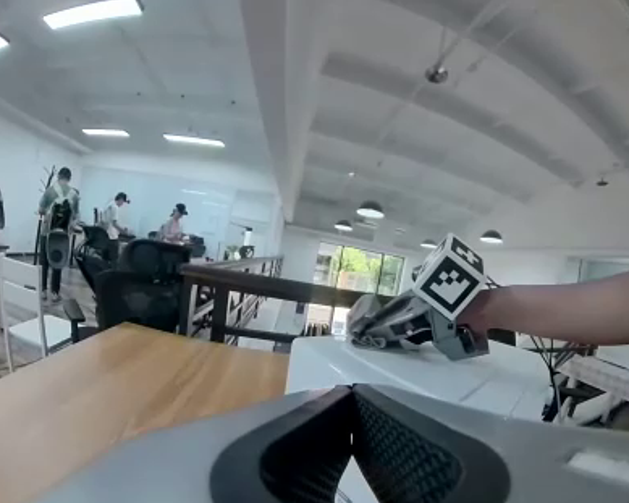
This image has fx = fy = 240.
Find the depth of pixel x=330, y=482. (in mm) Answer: 79
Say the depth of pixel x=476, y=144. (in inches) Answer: 137.9
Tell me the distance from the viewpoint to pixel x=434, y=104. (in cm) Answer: 297.3
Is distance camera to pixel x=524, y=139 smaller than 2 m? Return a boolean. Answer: false
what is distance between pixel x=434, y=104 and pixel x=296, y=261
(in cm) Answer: 443.2
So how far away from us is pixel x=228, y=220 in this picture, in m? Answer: 5.368
